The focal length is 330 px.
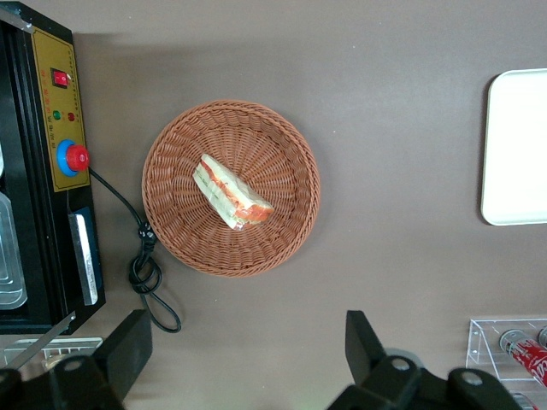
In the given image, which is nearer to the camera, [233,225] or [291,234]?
[233,225]

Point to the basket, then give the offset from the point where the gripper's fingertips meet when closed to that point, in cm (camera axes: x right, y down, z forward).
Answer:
[282,137], offset (2.3, -17.0, 37.7)

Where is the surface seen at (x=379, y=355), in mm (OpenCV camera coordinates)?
(36, 50, 113)

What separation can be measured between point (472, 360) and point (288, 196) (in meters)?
0.50

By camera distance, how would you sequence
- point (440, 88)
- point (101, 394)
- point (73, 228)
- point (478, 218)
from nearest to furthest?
point (101, 394), point (73, 228), point (440, 88), point (478, 218)

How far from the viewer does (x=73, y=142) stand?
53.1 centimetres

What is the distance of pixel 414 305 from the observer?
0.64 meters

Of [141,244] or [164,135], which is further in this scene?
[141,244]

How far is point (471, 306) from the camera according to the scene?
63.9 centimetres

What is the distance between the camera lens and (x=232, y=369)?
67.0 cm

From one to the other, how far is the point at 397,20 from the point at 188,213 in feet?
1.58

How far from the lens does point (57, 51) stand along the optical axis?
0.50 meters

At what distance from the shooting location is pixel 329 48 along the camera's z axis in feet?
1.81

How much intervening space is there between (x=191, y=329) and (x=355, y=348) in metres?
0.59

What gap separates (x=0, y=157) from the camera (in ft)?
1.54

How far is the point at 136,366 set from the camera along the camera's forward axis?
0.436ft

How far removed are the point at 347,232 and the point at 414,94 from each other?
0.27 meters

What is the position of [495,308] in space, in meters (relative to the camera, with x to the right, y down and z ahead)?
(0.426, 0.193, 0.640)
